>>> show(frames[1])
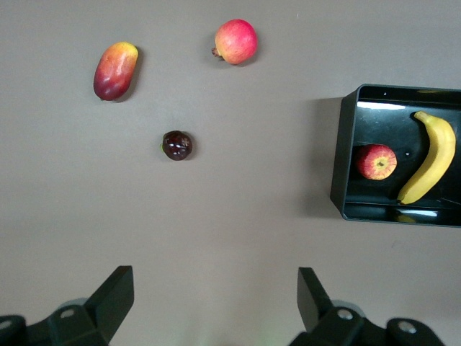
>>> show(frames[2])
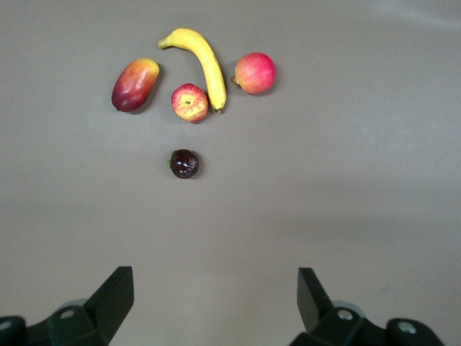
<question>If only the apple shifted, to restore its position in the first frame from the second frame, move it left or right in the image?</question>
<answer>right</answer>
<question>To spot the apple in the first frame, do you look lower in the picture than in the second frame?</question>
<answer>yes</answer>
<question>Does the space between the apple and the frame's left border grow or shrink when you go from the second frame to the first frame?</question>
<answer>grow</answer>
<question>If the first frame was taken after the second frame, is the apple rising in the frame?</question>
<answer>no</answer>
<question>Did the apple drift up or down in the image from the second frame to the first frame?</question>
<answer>down</answer>
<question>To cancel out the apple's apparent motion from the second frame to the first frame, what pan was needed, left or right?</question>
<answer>right</answer>
